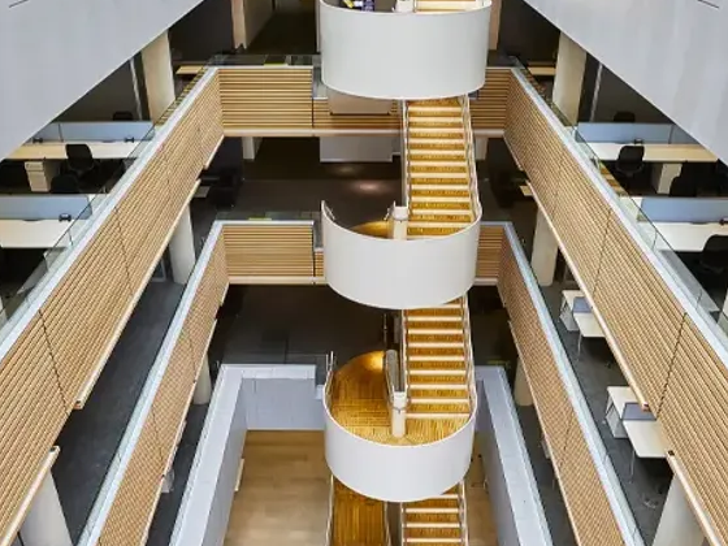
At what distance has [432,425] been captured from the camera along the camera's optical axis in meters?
10.7

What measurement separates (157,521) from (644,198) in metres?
7.78

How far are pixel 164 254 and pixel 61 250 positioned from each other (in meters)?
5.83

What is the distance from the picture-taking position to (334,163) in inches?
716

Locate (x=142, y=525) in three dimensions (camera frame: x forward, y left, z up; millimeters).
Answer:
(9359, 2724, -3106)

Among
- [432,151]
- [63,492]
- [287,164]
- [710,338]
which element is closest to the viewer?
[710,338]

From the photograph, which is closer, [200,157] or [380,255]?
[380,255]

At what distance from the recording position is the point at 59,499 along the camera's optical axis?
25.6 ft

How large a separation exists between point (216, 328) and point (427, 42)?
26.7ft

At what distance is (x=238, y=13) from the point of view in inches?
756

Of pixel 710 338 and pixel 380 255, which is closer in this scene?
pixel 710 338

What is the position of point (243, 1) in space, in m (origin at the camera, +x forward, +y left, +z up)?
(19.39, 3.02, 6.77)

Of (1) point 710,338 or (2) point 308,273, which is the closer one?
(1) point 710,338

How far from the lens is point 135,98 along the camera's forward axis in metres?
15.3

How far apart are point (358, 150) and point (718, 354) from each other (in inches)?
487

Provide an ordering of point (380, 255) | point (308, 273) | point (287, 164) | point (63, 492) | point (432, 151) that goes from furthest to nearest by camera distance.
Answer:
point (287, 164) > point (308, 273) > point (432, 151) > point (380, 255) > point (63, 492)

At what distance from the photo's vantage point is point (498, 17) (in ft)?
64.5

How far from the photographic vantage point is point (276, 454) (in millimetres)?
15417

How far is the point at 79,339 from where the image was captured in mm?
7573

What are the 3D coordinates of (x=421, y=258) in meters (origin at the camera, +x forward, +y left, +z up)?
(10.07, -0.75, 0.19)

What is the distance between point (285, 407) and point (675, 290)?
867 cm

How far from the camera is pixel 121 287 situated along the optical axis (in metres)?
8.90

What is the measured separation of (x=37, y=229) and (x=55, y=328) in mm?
2205
